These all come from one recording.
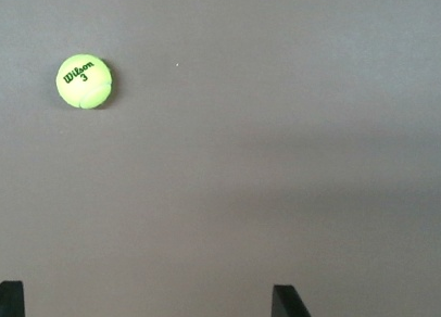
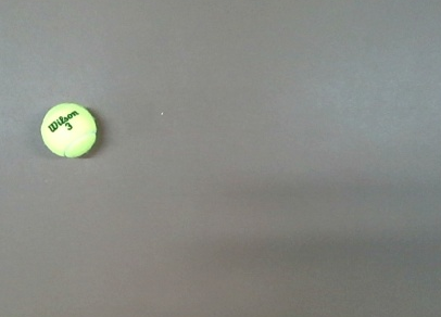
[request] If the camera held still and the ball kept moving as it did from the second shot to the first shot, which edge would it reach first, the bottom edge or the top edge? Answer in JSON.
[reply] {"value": "the top edge"}
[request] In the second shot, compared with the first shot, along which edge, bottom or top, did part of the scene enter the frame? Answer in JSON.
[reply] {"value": "top"}
